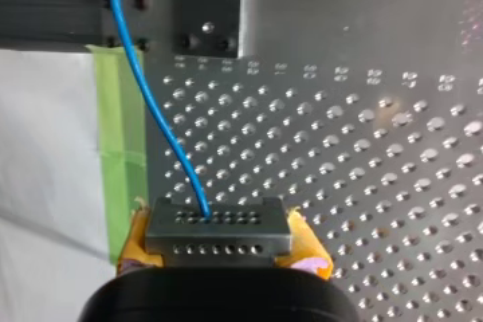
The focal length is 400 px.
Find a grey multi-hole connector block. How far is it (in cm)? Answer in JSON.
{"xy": [239, 238], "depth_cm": 11.2}
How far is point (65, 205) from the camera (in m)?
0.423
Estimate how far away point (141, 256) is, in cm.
11.3
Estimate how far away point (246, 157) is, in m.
0.310
